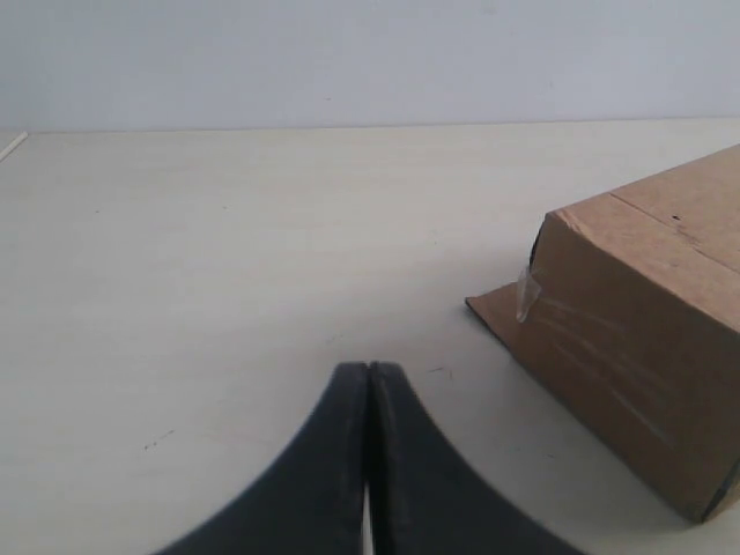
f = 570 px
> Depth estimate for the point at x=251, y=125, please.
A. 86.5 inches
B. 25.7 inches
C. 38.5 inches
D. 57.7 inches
B. 25.7 inches
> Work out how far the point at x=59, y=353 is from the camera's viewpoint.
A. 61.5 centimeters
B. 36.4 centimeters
B. 36.4 centimeters
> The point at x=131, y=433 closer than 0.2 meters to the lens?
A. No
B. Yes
A. No
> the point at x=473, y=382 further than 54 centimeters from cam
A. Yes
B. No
B. No
